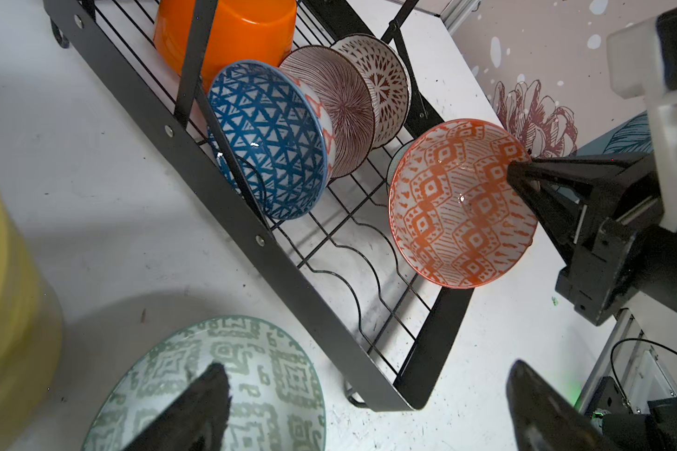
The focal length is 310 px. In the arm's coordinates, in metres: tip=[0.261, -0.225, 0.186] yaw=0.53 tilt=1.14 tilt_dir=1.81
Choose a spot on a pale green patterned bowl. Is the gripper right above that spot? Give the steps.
Pale green patterned bowl: at (273, 438)
Spot straight below the gripper: (254, 398)
Error right in the picture ≈ 0.016 m
Error up in the picture ≈ -0.016 m
Picture right, in the arm's axes = (cos(yaw), sin(yaw)) = (cos(0.53), sin(0.53)) = (0.863, 0.506)
Picture up, in the arm's axes = (-sin(yaw), cos(yaw)) = (-0.506, 0.863)
Move = error right × picture right + error up × picture up = 0.016 × (0.863, 0.506) + (-0.016) × (-0.506, 0.863) = (0.022, -0.006) m
Target = tip + move = (0.261, -0.225) + (0.022, -0.006) = (0.283, -0.231) m
Distance to move = √(0.022² + (-0.006)²) = 0.023 m
Lined up (within 0.02 m)? 0.023 ≥ 0.02, so no
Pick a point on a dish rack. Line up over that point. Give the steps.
Dish rack: at (379, 318)
Spot straight below the gripper: (254, 398)
Error right in the picture ≈ 0.124 m
Error up in the picture ≈ 0.069 m
Picture right, in the arm's axes = (cos(yaw), sin(yaw)) = (cos(0.53), sin(0.53)) = (0.863, 0.506)
Picture up, in the arm's axes = (-sin(yaw), cos(yaw)) = (-0.506, 0.863)
Move = error right × picture right + error up × picture up = 0.124 × (0.863, 0.506) + 0.069 × (-0.506, 0.863) = (0.072, 0.122) m
Target = tip + move = (0.261, -0.225) + (0.072, 0.122) = (0.333, -0.103) m
Distance to move = √(0.072² + 0.122²) = 0.142 m
Already lined up (within 0.02 m)? 0.142 ≥ 0.02, so no
